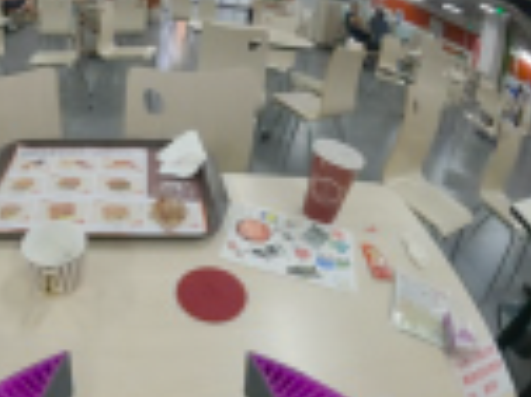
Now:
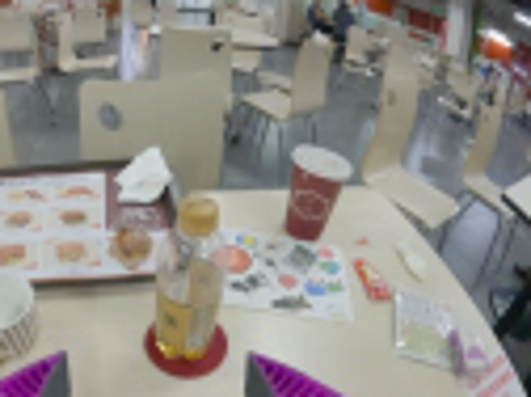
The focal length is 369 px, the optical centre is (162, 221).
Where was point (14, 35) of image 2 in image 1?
[55, 19]
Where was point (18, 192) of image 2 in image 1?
[68, 160]
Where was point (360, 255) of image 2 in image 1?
[368, 240]
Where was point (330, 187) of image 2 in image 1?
[344, 176]
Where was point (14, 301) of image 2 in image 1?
[65, 248]
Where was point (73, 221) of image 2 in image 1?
[118, 188]
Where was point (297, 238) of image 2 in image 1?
[313, 219]
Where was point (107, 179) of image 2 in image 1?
[149, 155]
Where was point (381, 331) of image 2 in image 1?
[380, 304]
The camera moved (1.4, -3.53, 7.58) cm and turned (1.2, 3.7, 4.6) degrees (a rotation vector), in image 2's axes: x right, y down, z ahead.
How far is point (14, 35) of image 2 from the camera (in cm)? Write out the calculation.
Same point in image 1: (55, 19)
Lens distortion: too large to triangulate
Estimated depth ~ 319.9 cm
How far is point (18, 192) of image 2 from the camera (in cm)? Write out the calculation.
Same point in image 1: (68, 160)
Lens distortion: too large to triangulate
Estimated depth ~ 59.5 cm
